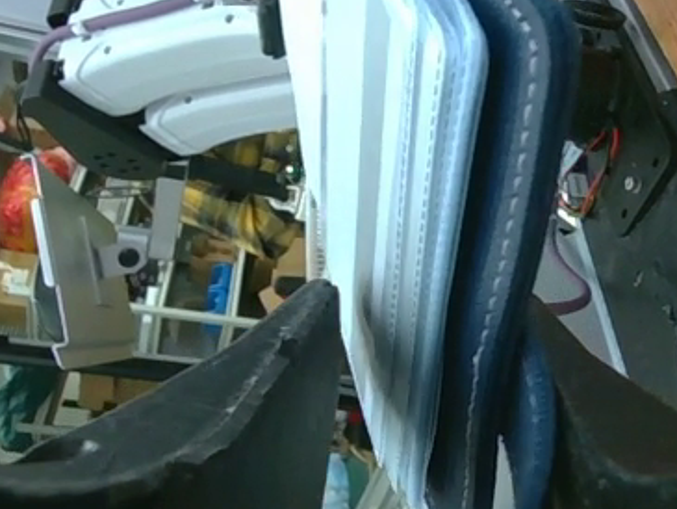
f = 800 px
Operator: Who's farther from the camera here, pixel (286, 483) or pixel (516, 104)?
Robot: pixel (286, 483)
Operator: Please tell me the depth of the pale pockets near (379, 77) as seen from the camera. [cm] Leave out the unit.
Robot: 10.7
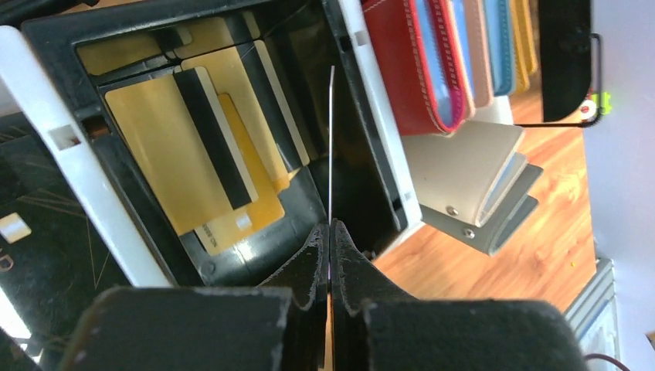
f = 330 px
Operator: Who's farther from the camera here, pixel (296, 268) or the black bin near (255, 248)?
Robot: black bin near (255, 248)
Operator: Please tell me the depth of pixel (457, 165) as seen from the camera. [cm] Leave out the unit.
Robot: 21.0
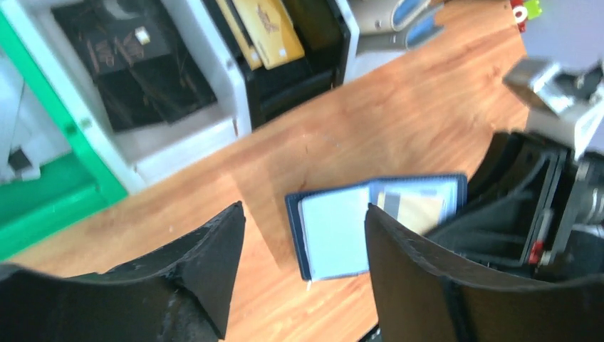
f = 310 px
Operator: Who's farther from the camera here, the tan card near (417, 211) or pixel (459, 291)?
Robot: tan card near (417, 211)
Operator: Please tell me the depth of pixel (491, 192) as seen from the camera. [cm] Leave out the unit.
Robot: 25.0
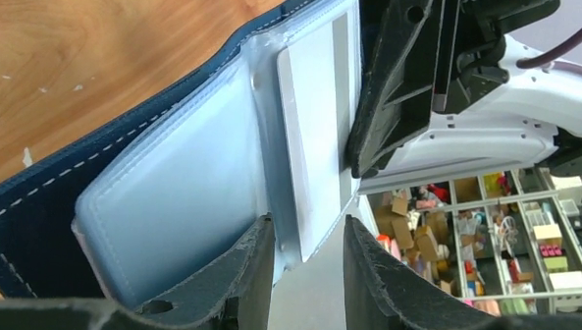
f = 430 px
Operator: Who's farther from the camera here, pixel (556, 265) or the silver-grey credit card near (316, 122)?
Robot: pixel (556, 265)
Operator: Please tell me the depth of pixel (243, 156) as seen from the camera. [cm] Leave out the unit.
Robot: 12.4
